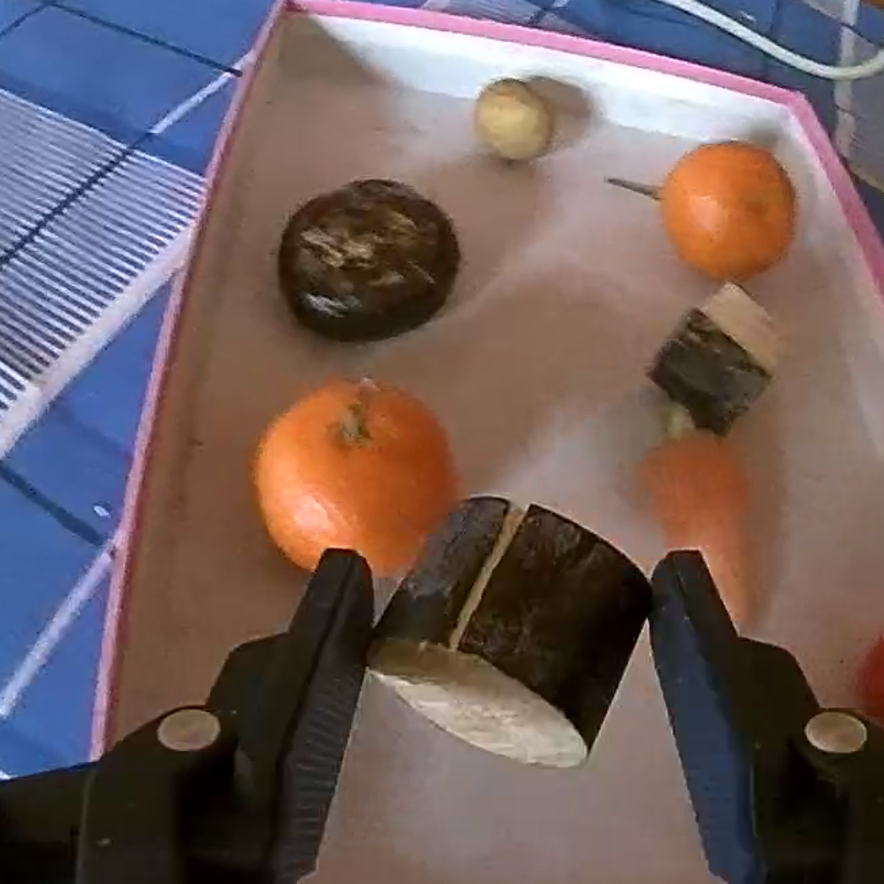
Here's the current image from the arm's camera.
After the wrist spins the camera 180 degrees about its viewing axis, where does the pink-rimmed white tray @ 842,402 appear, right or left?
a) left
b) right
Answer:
a)
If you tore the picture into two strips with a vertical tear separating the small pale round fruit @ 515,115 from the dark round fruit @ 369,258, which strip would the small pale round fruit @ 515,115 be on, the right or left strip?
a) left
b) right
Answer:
b)
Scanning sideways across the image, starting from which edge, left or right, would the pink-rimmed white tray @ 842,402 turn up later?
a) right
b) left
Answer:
b)
